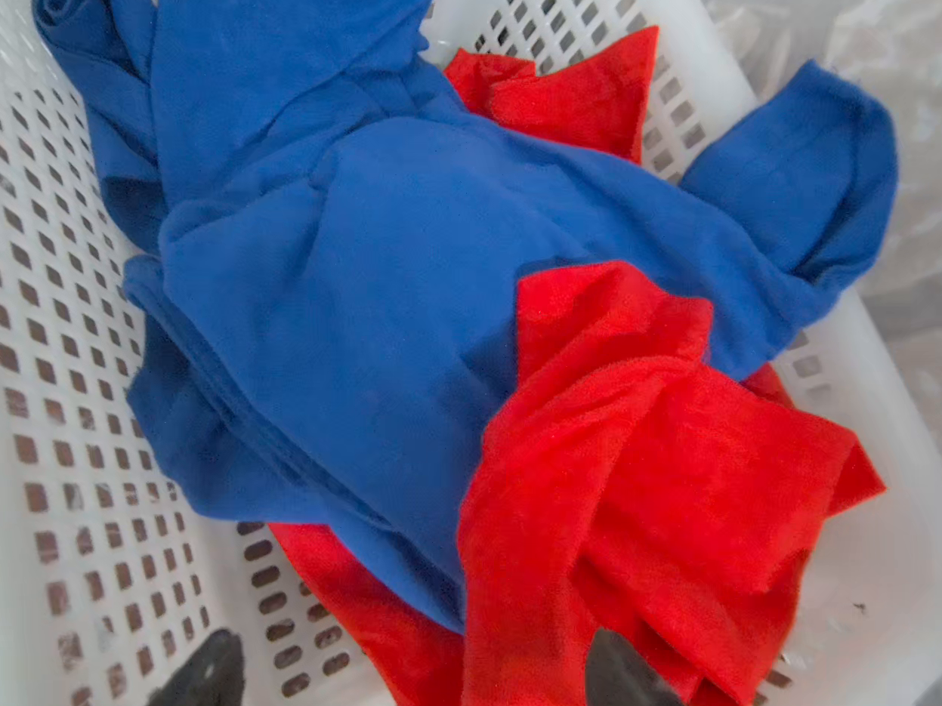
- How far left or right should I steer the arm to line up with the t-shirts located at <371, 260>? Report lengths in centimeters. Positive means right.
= -1.0
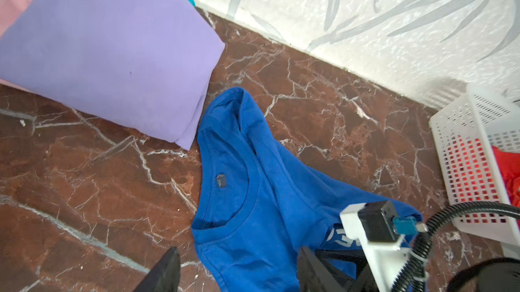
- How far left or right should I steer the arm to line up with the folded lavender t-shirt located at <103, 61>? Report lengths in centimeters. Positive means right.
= -15.9
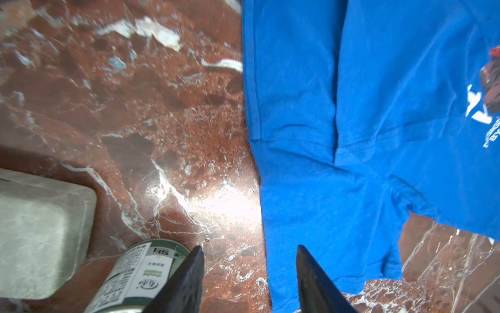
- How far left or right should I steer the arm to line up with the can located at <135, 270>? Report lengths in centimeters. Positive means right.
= -8.0
